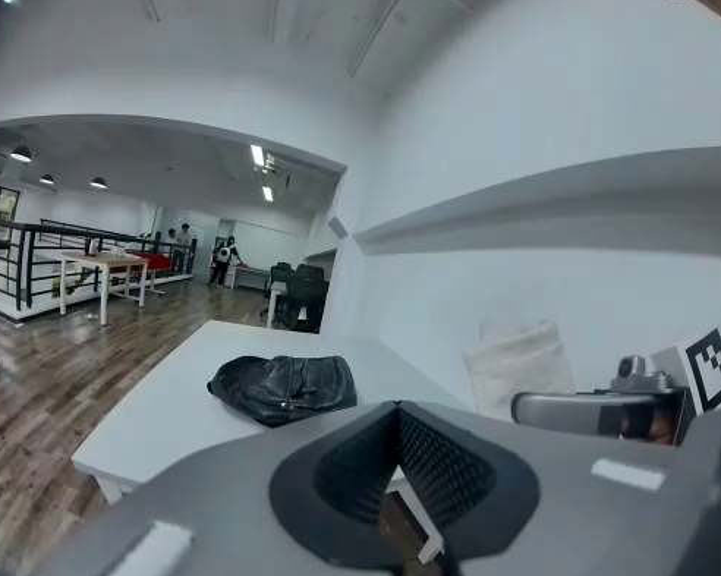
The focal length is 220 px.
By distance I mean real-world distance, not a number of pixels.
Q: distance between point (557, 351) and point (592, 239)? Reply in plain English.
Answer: Around 0.55 m.
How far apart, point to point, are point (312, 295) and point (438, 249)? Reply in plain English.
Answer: Estimated: 1.89 m.
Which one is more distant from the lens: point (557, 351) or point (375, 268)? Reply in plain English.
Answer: Point (375, 268) is more distant.
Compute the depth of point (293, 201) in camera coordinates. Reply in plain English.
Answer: It's about 5.73 m away.
